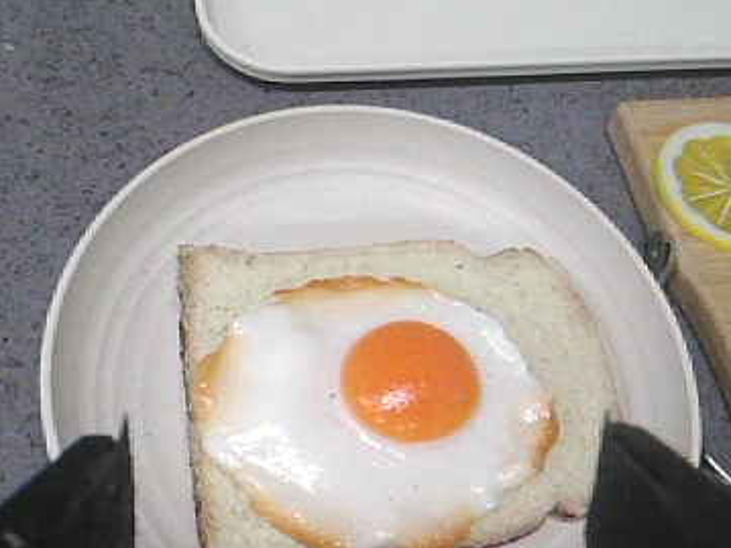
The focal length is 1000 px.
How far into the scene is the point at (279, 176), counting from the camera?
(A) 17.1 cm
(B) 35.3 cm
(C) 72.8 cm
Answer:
B
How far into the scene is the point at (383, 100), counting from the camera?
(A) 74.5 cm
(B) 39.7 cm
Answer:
B
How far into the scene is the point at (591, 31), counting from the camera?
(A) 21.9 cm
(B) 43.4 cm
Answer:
B
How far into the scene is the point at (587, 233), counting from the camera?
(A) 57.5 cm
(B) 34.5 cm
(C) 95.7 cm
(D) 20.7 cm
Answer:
B
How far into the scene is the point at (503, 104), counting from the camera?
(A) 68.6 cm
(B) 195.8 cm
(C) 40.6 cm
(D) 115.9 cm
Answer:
C
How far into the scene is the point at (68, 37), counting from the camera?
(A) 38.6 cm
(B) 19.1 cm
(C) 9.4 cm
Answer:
A
